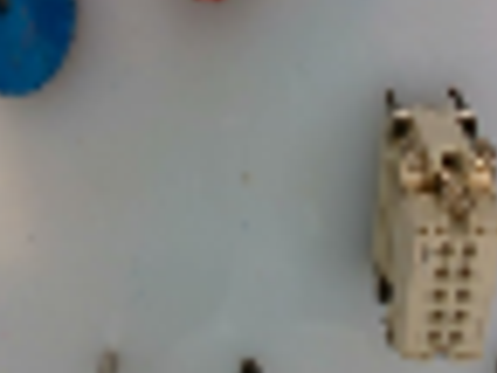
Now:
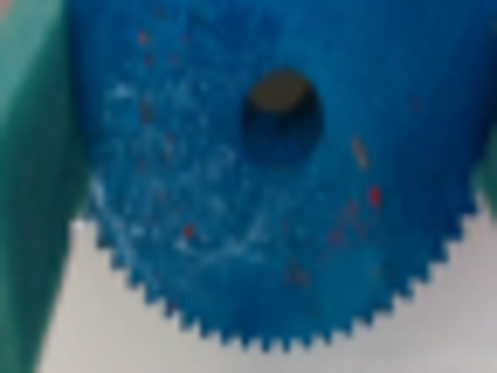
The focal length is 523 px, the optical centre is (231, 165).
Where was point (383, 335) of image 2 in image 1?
out of view
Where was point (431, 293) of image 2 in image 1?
out of view
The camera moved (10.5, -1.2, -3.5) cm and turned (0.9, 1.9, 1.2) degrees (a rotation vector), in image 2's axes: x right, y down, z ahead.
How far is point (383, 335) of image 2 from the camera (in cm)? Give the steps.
Match in image 1: out of view, so can't triangulate
Depth by eye ≈ 33.4 cm
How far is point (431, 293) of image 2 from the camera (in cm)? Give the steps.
Match in image 1: out of view, so can't triangulate
Depth by eye ≈ 33.0 cm
